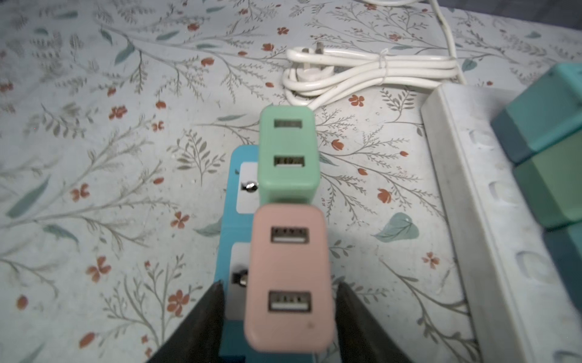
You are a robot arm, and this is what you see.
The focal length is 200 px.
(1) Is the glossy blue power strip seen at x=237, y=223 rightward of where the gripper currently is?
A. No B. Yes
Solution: A
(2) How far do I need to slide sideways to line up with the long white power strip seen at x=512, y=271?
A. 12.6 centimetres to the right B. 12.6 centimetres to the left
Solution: A
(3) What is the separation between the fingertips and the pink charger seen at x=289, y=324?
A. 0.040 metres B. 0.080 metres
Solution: A
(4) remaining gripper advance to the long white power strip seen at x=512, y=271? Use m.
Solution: 0.014 metres.
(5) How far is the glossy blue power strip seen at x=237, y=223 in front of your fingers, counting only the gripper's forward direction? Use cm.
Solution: 3.1 centimetres.
